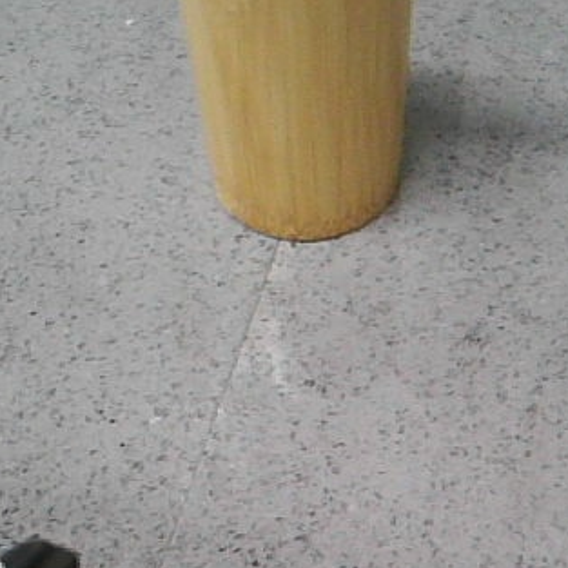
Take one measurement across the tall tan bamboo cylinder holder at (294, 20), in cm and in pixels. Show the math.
True size ~ 7.4 cm
Edge pixels: (198, 88), (405, 88)
Apparent size = 405 - 198 = 207 px
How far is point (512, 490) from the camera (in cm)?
29.9
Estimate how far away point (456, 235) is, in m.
0.36
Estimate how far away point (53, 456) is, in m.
0.31
